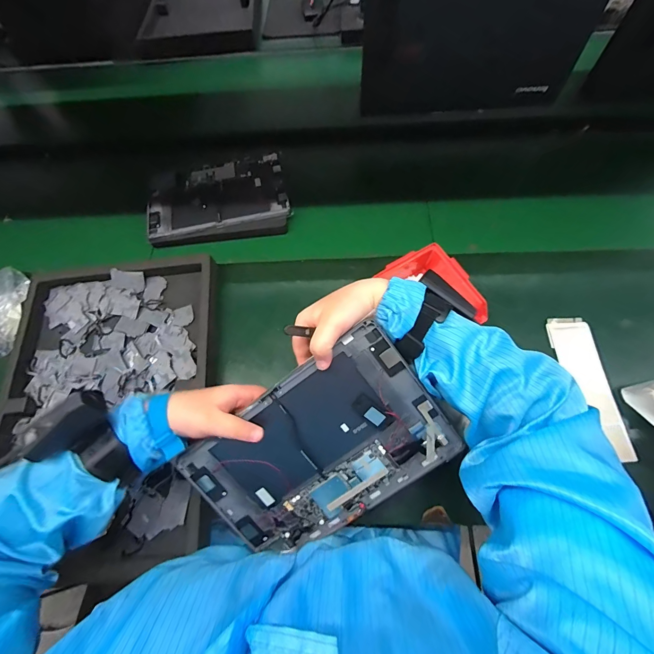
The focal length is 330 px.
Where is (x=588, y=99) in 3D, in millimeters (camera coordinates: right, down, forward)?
(474, -411, 600)

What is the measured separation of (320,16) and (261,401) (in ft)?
3.237

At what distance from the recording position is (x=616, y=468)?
23.6 centimetres

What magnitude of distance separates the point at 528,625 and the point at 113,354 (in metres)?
0.519

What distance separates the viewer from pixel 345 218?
1.929 feet

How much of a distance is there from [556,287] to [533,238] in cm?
8.7

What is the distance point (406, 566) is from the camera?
274 mm

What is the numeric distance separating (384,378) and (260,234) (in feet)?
1.234

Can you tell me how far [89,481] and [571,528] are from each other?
38.3cm

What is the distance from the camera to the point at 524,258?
53.8 cm

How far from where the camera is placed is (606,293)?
0.512 meters

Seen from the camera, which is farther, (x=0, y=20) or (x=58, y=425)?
(x=0, y=20)

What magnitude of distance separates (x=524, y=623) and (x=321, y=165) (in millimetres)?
779

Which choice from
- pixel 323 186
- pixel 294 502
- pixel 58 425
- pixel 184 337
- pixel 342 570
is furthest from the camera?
pixel 323 186

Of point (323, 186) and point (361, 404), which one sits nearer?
point (361, 404)

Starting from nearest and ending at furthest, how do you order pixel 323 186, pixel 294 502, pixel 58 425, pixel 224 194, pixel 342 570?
pixel 342 570, pixel 58 425, pixel 294 502, pixel 224 194, pixel 323 186

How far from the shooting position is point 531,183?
0.733 metres

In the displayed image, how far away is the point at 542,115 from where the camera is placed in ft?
2.058

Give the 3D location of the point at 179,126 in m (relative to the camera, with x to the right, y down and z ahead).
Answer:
(-0.345, -0.467, 0.772)

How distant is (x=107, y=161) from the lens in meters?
0.737

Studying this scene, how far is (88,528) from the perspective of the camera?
0.979 feet

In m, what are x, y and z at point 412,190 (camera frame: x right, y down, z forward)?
(0.210, -0.335, 0.810)

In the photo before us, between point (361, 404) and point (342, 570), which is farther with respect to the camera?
point (361, 404)
